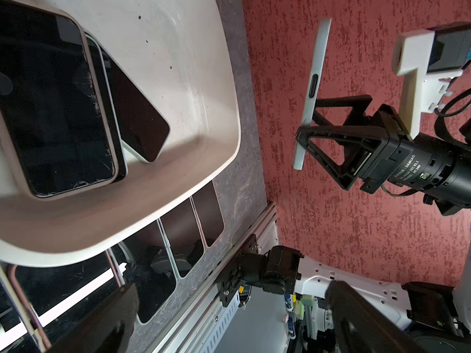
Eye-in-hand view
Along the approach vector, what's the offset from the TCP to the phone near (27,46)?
roughly 5.2 in
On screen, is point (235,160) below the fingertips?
no
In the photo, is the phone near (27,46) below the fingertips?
no
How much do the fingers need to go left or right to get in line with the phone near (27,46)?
left: 6.7 in
